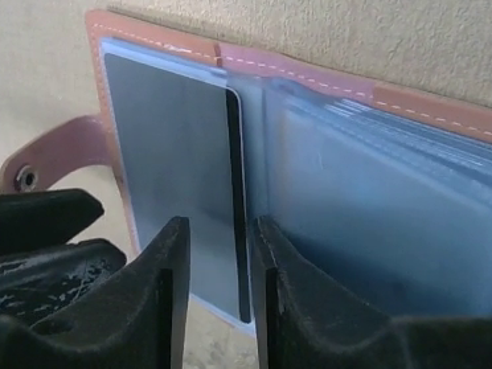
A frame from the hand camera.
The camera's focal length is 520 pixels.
- the card holder @ (441, 204) sideways distance from gripper (inches; count right as positive): 1.6
